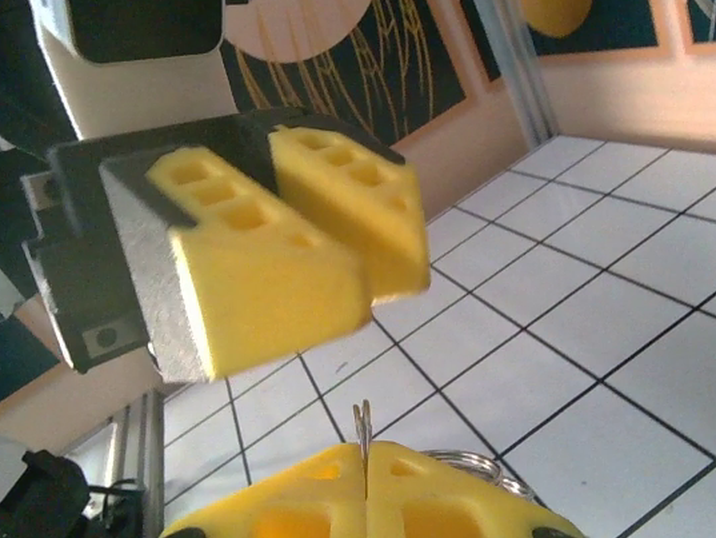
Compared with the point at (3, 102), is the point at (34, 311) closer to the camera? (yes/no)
No
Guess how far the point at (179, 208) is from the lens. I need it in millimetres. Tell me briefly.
About 108 millimetres from the camera.
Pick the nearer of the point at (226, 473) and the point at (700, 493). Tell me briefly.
The point at (700, 493) is closer to the camera.
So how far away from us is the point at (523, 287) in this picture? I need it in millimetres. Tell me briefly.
Roughly 550 millimetres.
